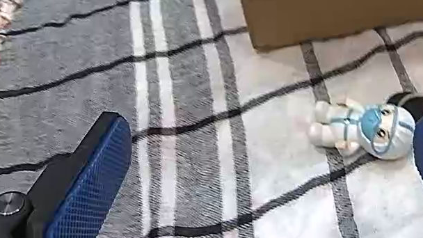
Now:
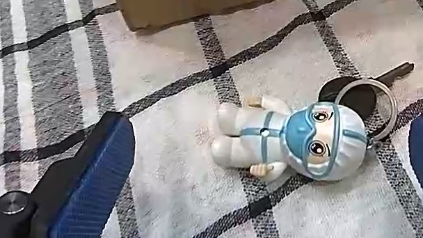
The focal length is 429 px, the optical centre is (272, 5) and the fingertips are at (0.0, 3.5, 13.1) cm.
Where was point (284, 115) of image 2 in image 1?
[361, 111]
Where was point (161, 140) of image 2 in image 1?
[271, 125]
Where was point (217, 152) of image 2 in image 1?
[312, 134]
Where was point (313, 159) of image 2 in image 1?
[377, 140]
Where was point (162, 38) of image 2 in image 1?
[276, 55]
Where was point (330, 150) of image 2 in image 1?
[389, 134]
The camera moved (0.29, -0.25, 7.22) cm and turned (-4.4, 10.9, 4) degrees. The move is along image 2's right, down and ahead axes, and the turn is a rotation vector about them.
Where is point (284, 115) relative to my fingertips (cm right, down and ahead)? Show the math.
Same point in image 1: (361, 111)
Lens distortion: small
With the camera's turn undone = (361, 111) rotated by (4.4, -10.9, -4) degrees = (283, 71)
Parallax in y = 71 − 115 = -44 px
Pixels from centre = 71 − 5 = 66 px
Depth = (focal length × move down − pixels from centre × move ahead) / parallax = (429 × (-0.25) − 66 × 7.22) / (-44) = (-107.25 − 476.52) / (-44) = -583.77 / (-44) = 13.3 cm
Right of the camera = (x − centre x) × depth / focal length = (284 − 272) × 13.3 / 429 = 0.4 cm
Down from the camera = (y − centre y) × depth / focal length = (115 − 5) × 13.3 / 429 = 3.4 cm
Offset = (right, down, depth) − fingertips = (0.4, 3.4, 13.3) − (0.0, 3.5, 13.1) = (0.4, -0.1, 0.2) cm
Would the fingertips close on that exact spot? yes
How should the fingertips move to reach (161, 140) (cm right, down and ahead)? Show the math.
Same point in image 1: (271, 125)
Lens distortion: too large to triangulate
Depth by eye ≈ 15.3 cm
Right of the camera ≈ -4.2 cm
Down from the camera ≈ 5.1 cm
Offset = (right, down, depth) − fingertips = (-4.2, 5.1, 15.3) − (0.0, 3.5, 13.1) = (-4.2, 1.6, 2.2) cm
Would the fingertips close on that exact spot? no
